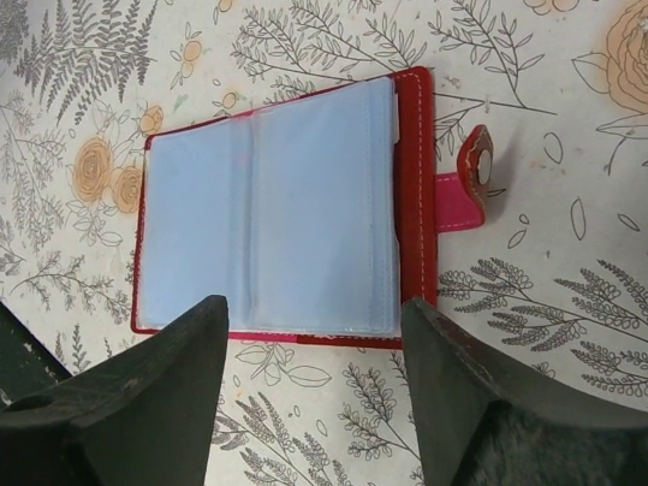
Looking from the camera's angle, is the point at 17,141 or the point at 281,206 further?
the point at 17,141

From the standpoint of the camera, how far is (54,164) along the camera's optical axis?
0.333 m

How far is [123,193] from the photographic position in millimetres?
291

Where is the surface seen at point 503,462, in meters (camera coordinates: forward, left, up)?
(0.069, -0.024, -0.029)

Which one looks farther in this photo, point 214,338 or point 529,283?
point 529,283

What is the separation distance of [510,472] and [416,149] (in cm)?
13.8

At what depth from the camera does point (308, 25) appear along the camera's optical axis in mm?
230

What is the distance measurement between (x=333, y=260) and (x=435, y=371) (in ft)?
0.308

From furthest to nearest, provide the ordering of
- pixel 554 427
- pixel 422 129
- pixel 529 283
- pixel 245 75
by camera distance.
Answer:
1. pixel 245 75
2. pixel 422 129
3. pixel 529 283
4. pixel 554 427

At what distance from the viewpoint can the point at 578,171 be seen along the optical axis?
0.165m

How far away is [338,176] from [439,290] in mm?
57

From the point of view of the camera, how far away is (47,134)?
34.1cm

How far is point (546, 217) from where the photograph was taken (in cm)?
16.9

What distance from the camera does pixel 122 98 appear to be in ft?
0.985

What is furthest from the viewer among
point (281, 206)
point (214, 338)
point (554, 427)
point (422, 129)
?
point (281, 206)

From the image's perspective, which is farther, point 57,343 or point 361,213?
point 57,343

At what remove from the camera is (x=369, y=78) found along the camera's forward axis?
0.667 ft

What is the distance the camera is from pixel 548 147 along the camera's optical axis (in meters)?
0.171

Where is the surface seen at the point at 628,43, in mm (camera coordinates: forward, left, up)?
(161, -94, 62)

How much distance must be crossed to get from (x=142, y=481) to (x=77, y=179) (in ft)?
0.916

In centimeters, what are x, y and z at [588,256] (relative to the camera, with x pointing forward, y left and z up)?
(16.1, -8.2, -0.4)

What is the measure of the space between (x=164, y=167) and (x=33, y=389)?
178 millimetres

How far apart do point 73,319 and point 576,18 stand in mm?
293
